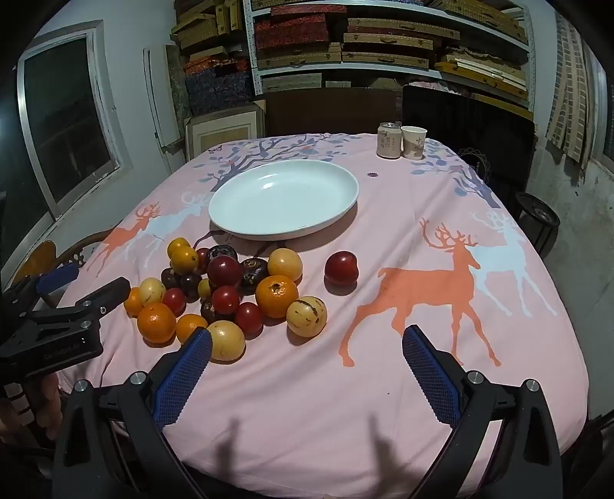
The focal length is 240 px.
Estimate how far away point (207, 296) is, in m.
0.252
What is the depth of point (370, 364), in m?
0.196
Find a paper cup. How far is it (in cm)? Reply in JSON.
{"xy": [413, 142], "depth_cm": 51.4}
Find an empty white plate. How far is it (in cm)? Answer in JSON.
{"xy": [284, 199], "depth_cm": 41.5}
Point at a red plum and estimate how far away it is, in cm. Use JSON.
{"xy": [340, 268], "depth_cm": 25.2}
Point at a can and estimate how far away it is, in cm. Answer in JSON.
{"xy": [388, 140], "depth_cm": 52.2}
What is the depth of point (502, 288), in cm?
22.9
